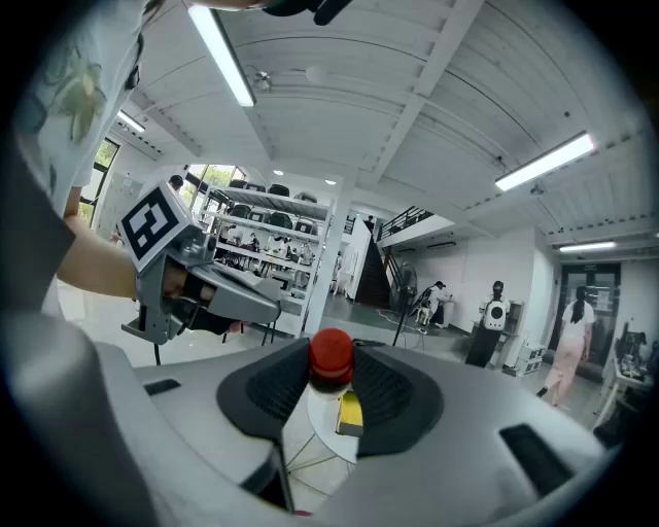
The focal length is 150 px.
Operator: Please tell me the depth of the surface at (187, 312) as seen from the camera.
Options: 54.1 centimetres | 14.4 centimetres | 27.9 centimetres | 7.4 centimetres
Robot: 14.4 centimetres
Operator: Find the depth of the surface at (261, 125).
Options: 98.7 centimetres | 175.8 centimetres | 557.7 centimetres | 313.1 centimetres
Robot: 175.8 centimetres
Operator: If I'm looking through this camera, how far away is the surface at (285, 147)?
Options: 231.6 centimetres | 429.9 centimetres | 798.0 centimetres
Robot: 231.6 centimetres
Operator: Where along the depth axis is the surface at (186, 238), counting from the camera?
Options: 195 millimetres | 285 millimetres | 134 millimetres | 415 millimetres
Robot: 134 millimetres
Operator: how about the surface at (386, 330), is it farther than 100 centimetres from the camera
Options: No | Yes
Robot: Yes
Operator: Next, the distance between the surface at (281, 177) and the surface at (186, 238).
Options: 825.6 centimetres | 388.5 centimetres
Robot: 825.6 centimetres
